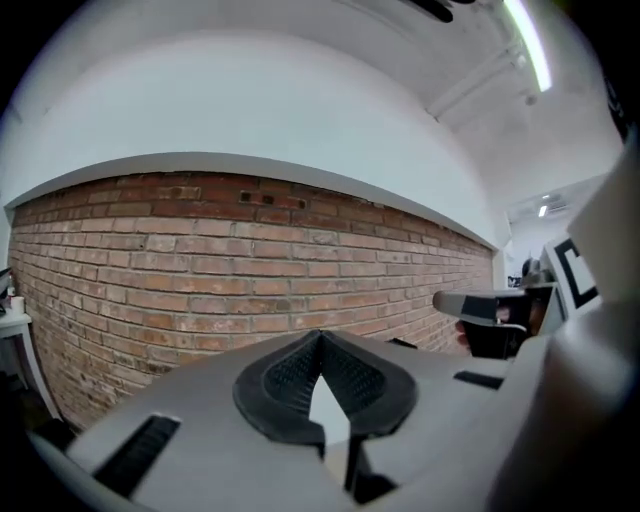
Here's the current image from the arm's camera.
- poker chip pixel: not visible
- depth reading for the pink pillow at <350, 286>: pink pillow not found
- the brick wall at <199, 261> depth from viewpoint: 39 cm
